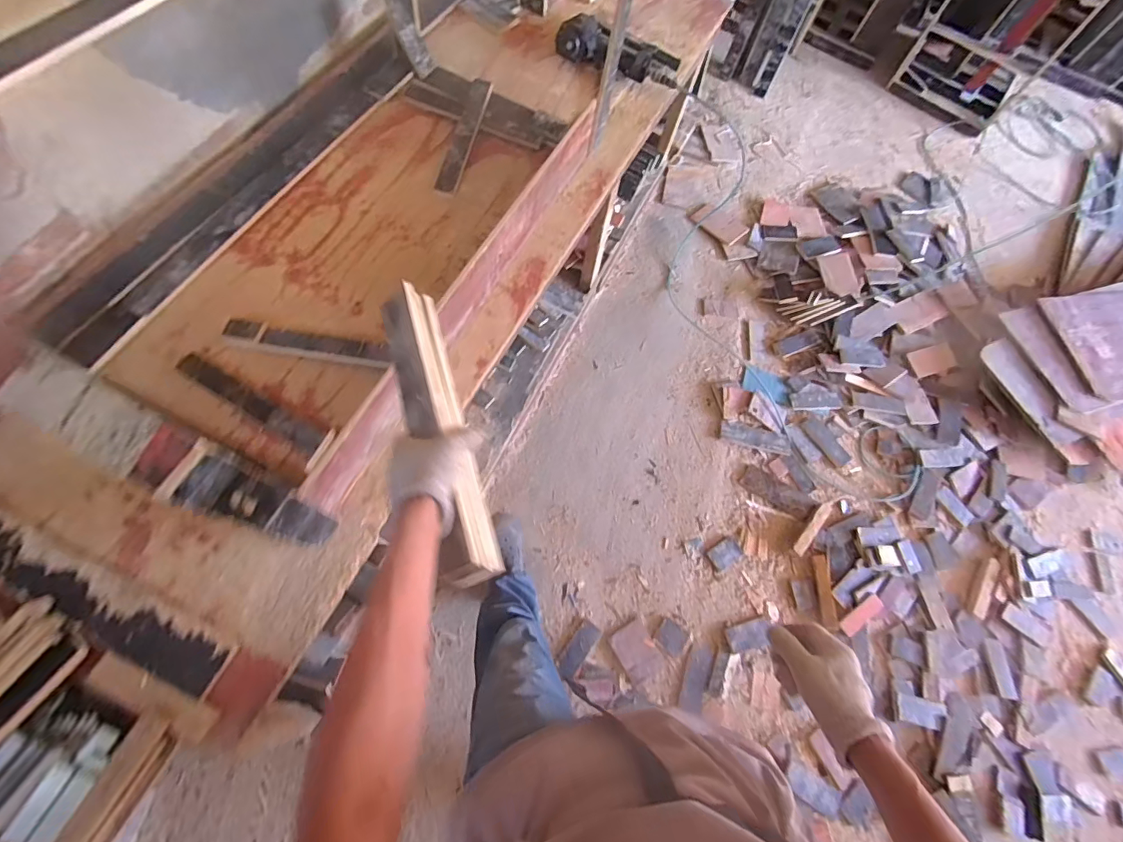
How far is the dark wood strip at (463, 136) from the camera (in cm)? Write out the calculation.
Endpoints: (483, 79), (443, 192)
Actual span ≈ 29.6 cm
Span in pixels = √((483 - 443)² + (192 - 79)²) = 120 px
Focal length ≈ 480 px
Distance from the camera = focal length · actual span / span in pixels = 480 · 29.6 / 120 = 118.4 cm
